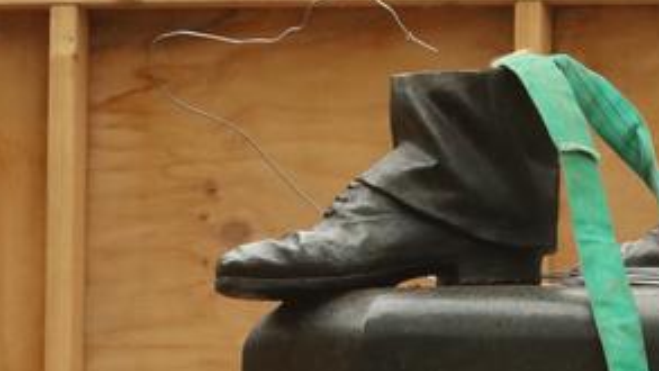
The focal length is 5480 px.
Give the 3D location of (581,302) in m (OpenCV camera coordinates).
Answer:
(0.30, 0.14, 6.54)

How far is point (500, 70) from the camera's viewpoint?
22.4 feet

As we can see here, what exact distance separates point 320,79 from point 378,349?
312 centimetres

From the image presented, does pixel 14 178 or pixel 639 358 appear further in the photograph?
pixel 14 178

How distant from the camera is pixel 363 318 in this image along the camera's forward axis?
260 inches

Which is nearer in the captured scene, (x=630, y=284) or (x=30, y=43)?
(x=630, y=284)

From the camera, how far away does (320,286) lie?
6708 millimetres

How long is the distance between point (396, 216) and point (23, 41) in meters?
2.99

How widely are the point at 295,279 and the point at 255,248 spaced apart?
65 millimetres

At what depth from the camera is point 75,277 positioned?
377 inches

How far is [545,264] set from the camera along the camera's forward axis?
30.6ft

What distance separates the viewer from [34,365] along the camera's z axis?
31.7ft

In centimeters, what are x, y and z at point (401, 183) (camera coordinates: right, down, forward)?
(9, 0, 688)

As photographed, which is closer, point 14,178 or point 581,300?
point 581,300

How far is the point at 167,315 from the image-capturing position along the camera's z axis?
378 inches

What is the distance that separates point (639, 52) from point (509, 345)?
308cm

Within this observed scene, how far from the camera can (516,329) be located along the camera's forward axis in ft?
21.3

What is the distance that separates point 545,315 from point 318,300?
13.7 inches

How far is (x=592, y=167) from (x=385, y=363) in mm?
347

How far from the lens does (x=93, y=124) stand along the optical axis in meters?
9.71

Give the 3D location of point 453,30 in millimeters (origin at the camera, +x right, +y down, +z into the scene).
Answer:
(215, -269, 9505)
